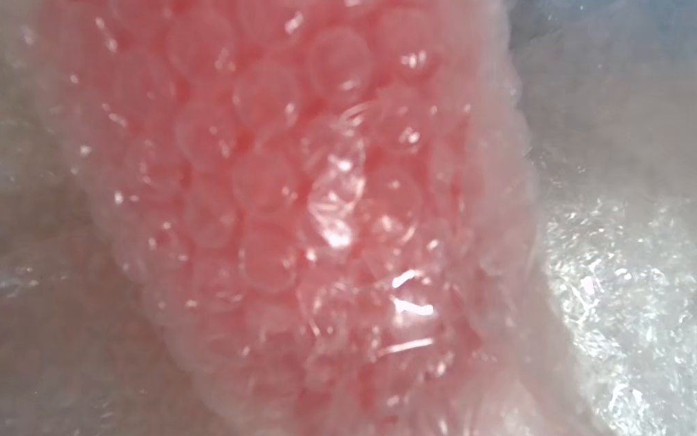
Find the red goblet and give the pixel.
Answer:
(278, 127)

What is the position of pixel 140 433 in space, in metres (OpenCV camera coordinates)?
(-0.054, 0.053, 0.122)

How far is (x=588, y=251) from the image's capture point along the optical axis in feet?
0.681

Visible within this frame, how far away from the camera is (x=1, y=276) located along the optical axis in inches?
4.60

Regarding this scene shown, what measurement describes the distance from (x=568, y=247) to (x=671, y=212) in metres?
0.098

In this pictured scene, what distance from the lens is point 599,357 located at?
199mm

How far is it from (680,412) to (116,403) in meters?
0.258

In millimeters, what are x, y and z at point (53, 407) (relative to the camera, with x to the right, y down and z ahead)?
(-72, 44, 116)

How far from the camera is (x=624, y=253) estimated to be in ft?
0.725

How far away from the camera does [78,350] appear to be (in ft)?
0.394

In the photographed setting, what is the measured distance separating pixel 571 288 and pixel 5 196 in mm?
202

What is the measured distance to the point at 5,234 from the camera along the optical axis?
0.119 meters

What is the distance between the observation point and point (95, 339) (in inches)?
4.80

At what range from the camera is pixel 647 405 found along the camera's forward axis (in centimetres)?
20.9
